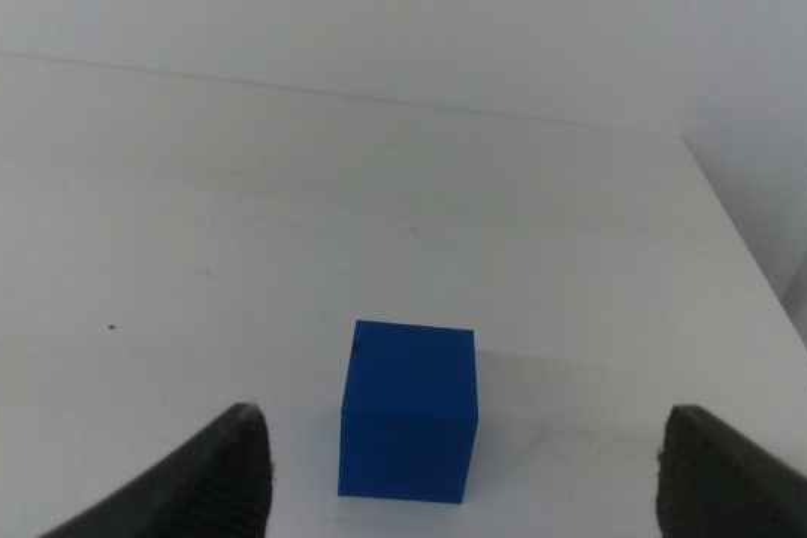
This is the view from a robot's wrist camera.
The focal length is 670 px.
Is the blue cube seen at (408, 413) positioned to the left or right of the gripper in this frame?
From the hand's current position, the blue cube seen at (408, 413) is to the left.

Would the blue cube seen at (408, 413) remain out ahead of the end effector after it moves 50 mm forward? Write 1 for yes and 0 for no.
1

